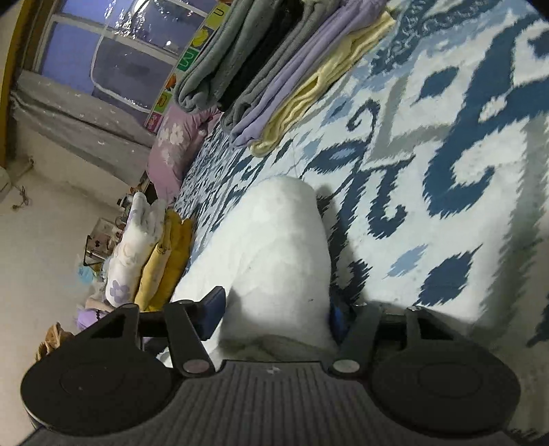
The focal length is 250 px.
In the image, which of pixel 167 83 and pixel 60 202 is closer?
pixel 167 83

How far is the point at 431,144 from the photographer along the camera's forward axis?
0.118 meters

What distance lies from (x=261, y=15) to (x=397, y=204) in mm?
271

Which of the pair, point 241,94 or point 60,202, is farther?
point 60,202

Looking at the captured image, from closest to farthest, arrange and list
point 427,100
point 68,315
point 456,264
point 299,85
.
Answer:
point 456,264, point 427,100, point 299,85, point 68,315

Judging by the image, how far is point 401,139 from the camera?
0.459 ft

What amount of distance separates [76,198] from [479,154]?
2.467 meters

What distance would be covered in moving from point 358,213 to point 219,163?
0.519 metres

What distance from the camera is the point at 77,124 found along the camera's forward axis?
4.431 ft

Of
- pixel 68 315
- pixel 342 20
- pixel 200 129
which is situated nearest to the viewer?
pixel 342 20

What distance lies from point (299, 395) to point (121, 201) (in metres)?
2.292

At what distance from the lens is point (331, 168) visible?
0.639 ft

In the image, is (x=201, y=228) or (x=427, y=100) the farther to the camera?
(x=201, y=228)

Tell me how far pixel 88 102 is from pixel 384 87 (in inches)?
76.94

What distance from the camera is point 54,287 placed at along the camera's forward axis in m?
1.304

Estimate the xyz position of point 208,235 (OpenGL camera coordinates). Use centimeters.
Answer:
(-10.1, -0.7, -40.5)

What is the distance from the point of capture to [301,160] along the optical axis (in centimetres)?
24.6

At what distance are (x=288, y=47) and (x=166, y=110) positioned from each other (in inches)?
60.41

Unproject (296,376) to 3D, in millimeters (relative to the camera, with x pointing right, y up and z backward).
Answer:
(6, -34, -53)

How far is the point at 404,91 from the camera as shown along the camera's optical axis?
0.152m

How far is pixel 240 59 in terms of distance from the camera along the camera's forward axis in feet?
0.896

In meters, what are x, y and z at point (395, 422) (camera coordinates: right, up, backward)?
(0.025, -0.038, -0.035)

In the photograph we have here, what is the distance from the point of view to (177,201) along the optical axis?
3.748 feet
